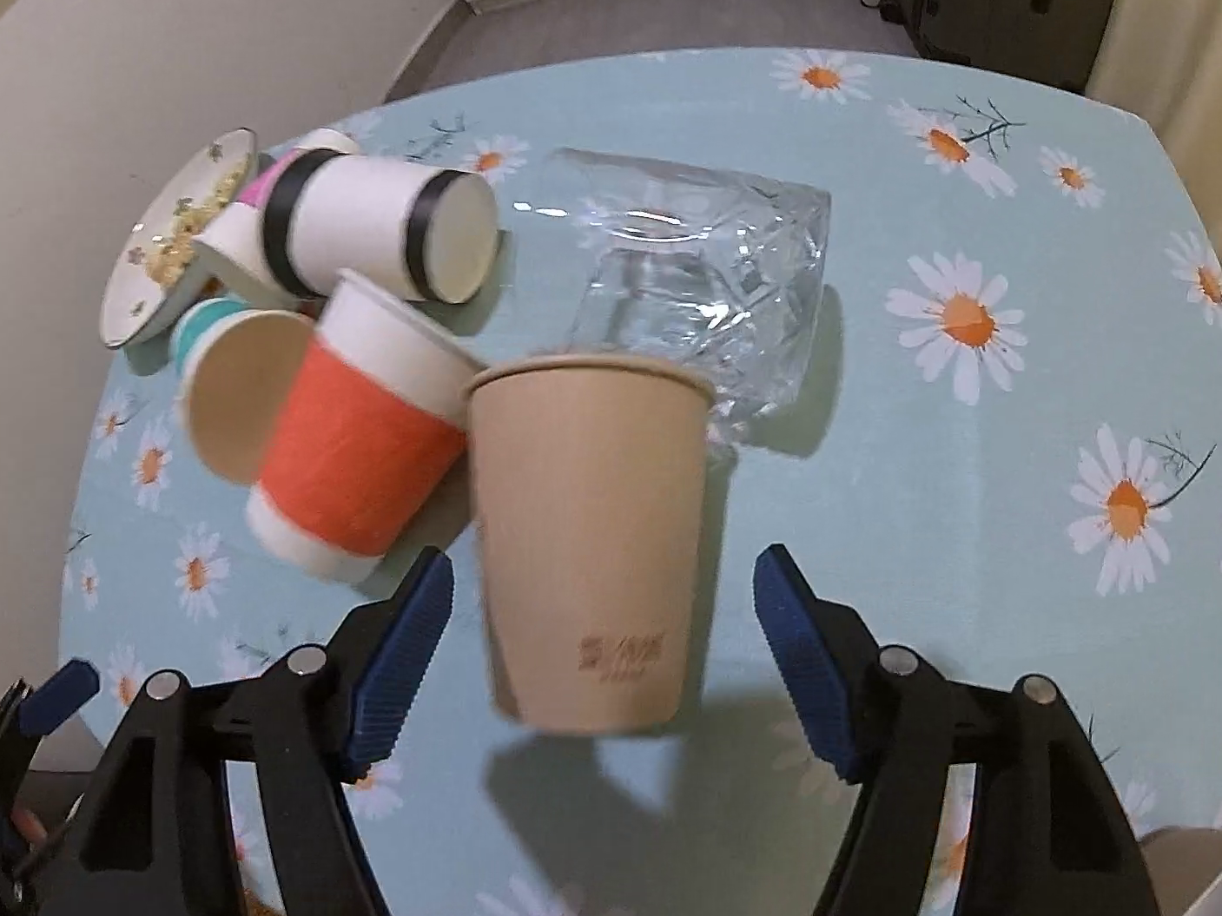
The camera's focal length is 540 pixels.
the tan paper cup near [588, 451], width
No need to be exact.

2 in

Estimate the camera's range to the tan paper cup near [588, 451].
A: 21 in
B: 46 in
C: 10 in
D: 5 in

D

